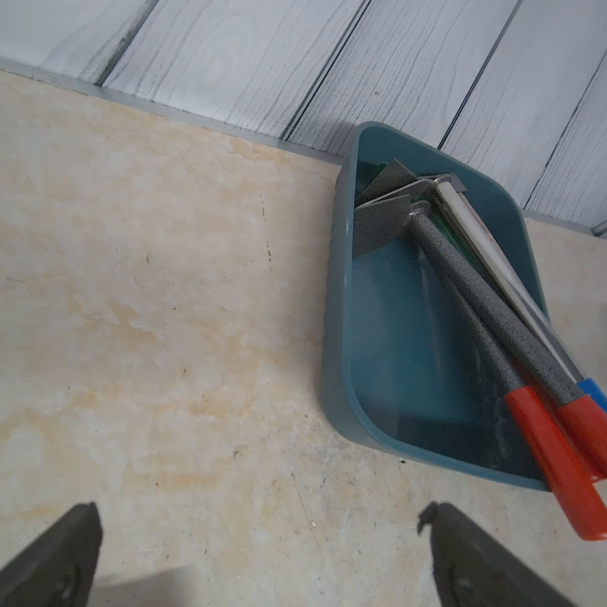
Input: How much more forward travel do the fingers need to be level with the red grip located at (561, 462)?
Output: The along-axis distance from the fingertips to the red grip located at (561, 462) works out to 124 mm.
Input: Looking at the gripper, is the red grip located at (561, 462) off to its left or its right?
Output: The red grip located at (561, 462) lies to the gripper's right.
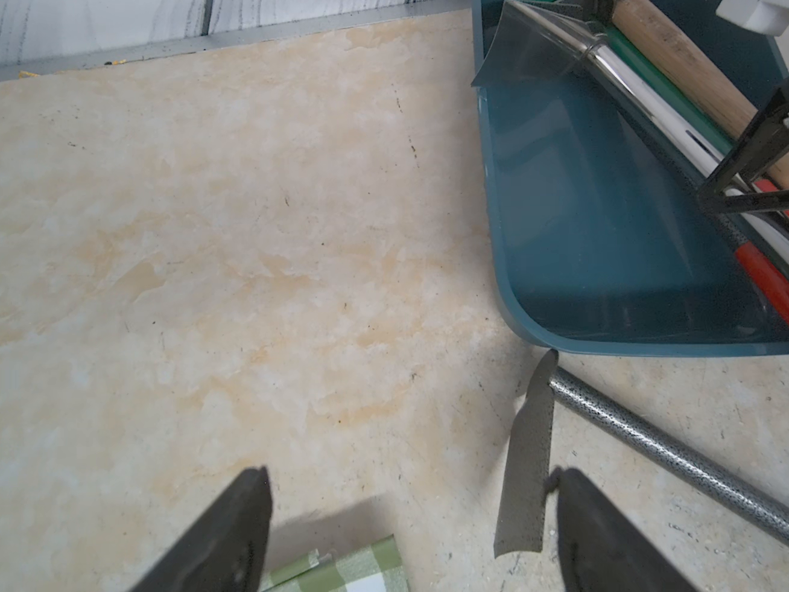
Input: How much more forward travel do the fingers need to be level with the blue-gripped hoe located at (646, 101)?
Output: The along-axis distance from the fingertips to the blue-gripped hoe located at (646, 101) works out to 258 mm.
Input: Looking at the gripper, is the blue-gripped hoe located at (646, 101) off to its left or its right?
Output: The blue-gripped hoe located at (646, 101) lies to the gripper's right.
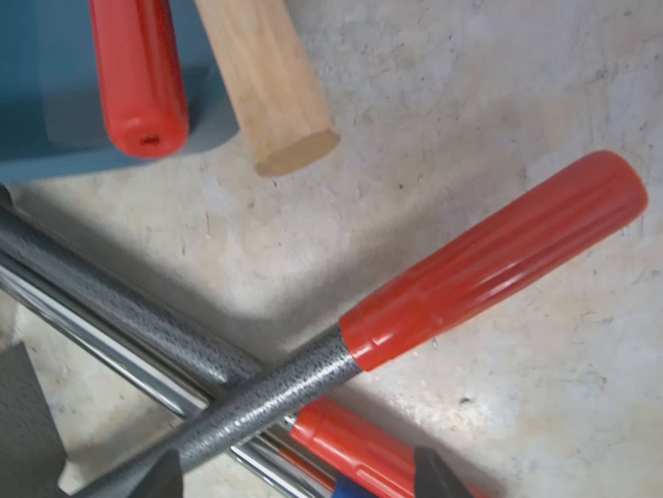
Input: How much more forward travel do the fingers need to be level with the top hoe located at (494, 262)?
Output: The along-axis distance from the fingertips to the top hoe located at (494, 262) works out to 50 mm.
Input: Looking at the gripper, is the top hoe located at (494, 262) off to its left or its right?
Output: The top hoe located at (494, 262) lies to the gripper's right.
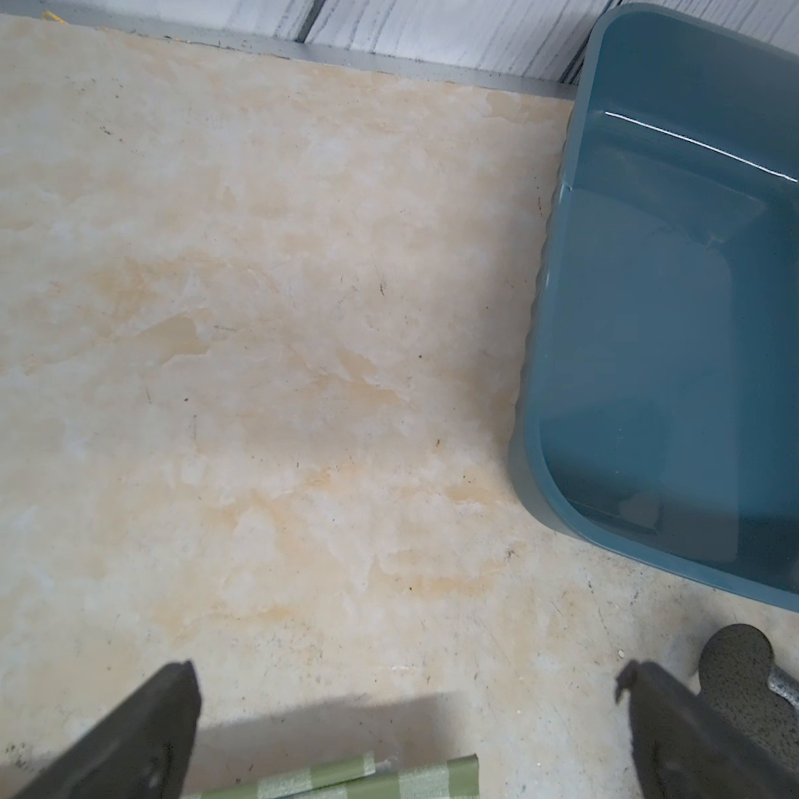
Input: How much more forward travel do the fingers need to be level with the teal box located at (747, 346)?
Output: The along-axis distance from the fingertips to the teal box located at (747, 346) works out to 248 mm.
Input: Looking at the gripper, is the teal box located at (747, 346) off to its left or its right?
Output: The teal box located at (747, 346) lies to the gripper's right.
